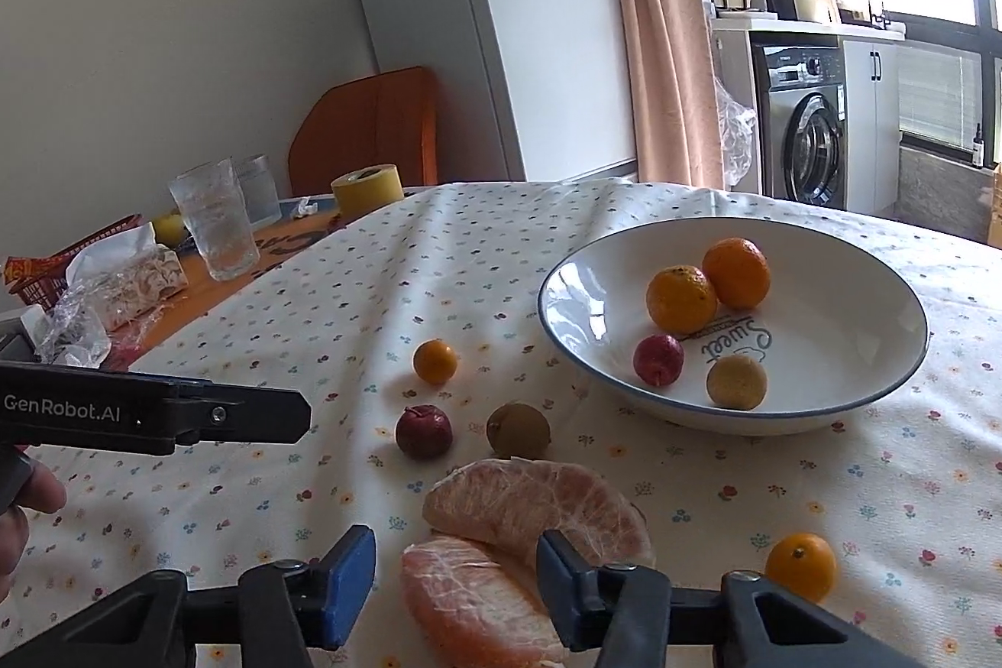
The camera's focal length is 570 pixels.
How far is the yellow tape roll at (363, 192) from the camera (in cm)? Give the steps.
Actual span ≈ 7.6 cm
Opposite edges: (337, 202), (398, 176)
Apparent span = √((398 − 337)² + (202 − 176)²) = 66 px
Distance = focal length × actual span ÷ apparent span = 570 × 7.6 ÷ 66 = 65.6 cm
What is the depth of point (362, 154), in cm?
121.5
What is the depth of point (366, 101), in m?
1.211
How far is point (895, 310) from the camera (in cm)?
22.7
